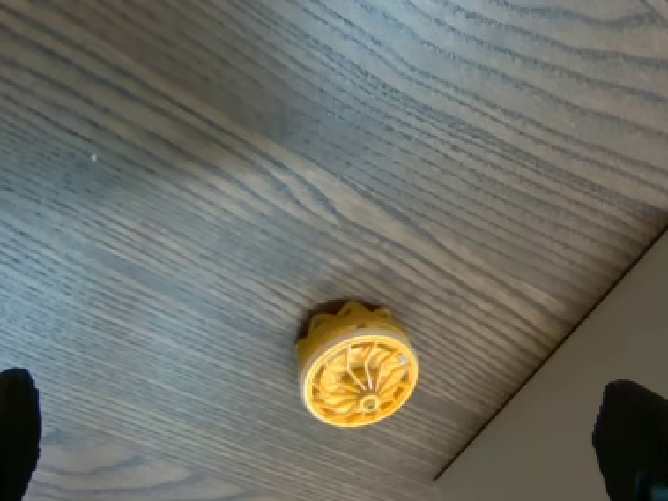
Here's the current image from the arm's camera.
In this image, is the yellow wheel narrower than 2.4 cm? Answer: no
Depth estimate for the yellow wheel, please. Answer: 23.5 cm
